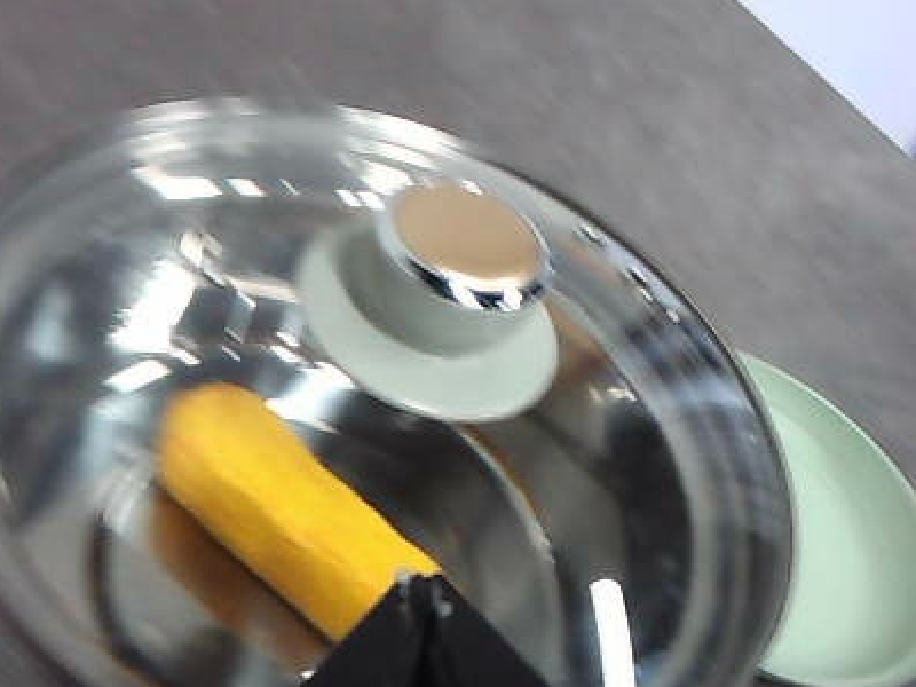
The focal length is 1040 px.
Say whether the yellow corn seen at column 285, row 504 is less than 100 mm from the pincer tips. Write 1 for yes and 0 for no.
Answer: 0
